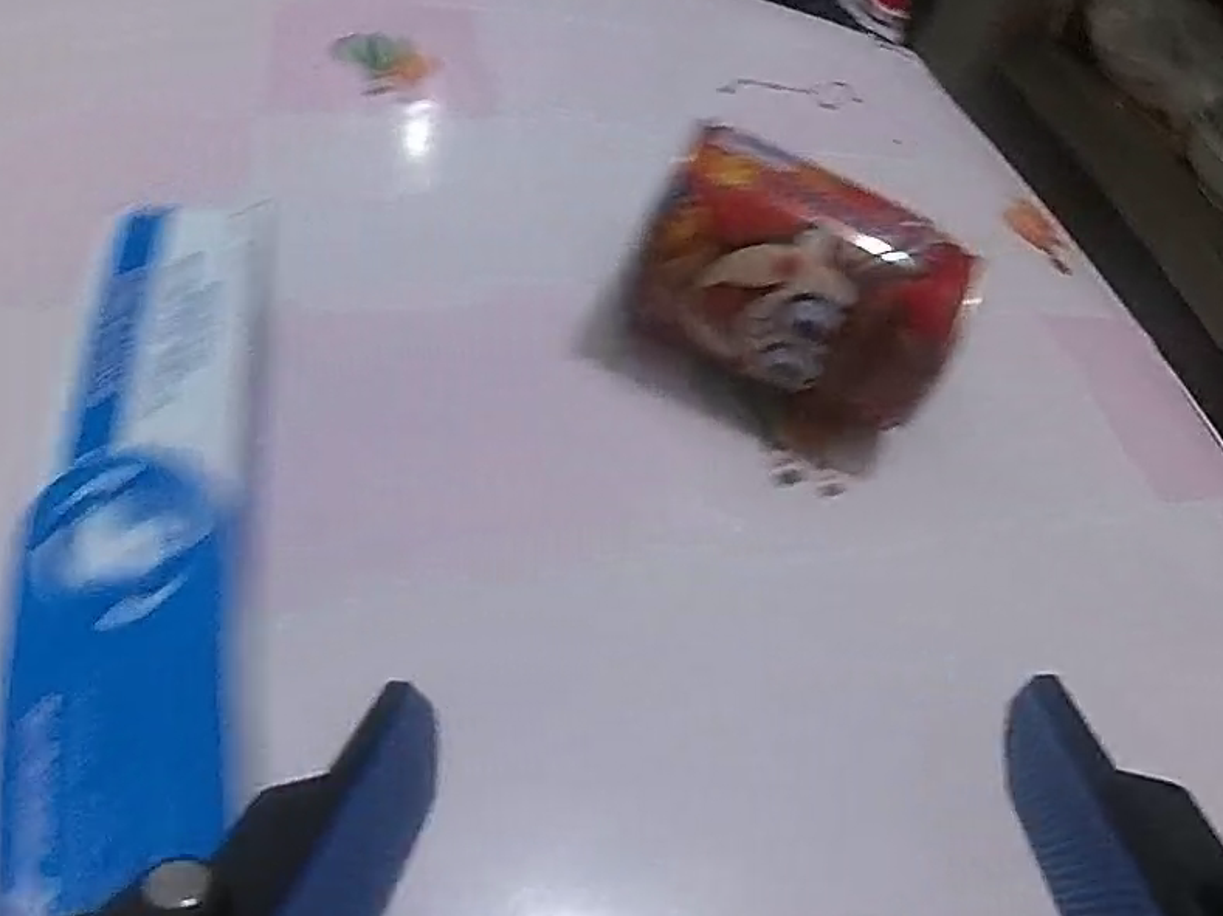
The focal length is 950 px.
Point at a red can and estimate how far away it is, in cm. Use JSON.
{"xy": [775, 268], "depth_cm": 24.7}
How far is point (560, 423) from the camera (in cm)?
25.2
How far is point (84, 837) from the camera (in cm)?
11.8
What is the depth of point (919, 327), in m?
0.252
